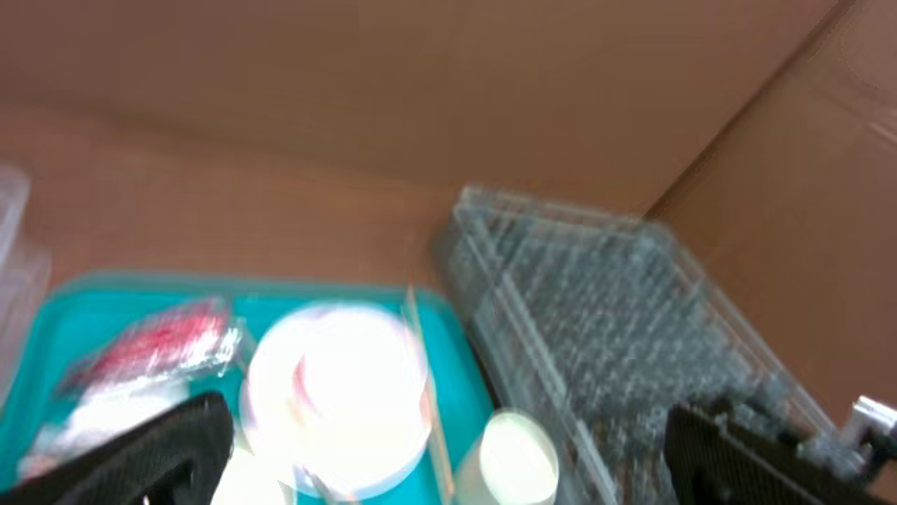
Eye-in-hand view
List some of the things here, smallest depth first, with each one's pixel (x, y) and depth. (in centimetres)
- red plastic package: [201, 337]; 39.2 cm
- white cup: [513, 462]; 39.4 cm
- teal tray: [87, 313]; 39.8 cm
- clear plastic container: [24, 265]; 40.3 cm
- white plate: [363, 467]; 40.5 cm
- wooden stick: [436, 445]; 46.2 cm
- gray wire dish rack: [590, 324]; 67.5 cm

